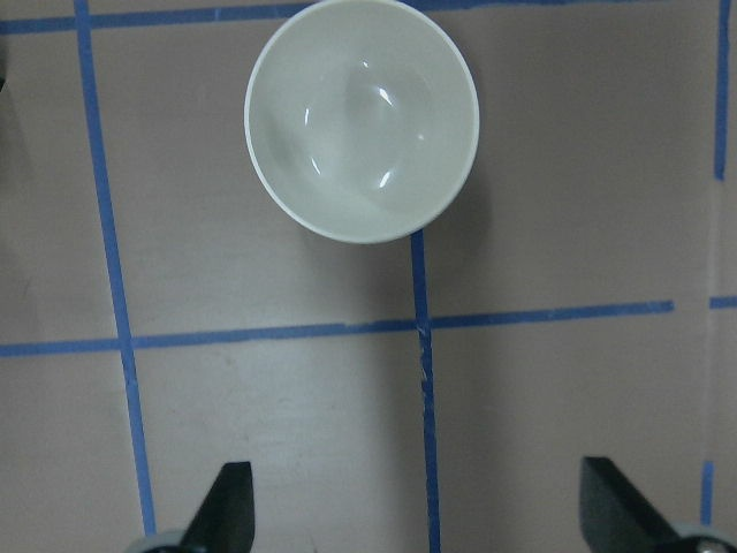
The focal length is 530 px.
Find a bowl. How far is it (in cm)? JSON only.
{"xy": [362, 108], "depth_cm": 40.8}
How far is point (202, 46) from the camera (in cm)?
39.4
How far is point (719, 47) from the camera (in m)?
0.406
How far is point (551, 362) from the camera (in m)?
0.440
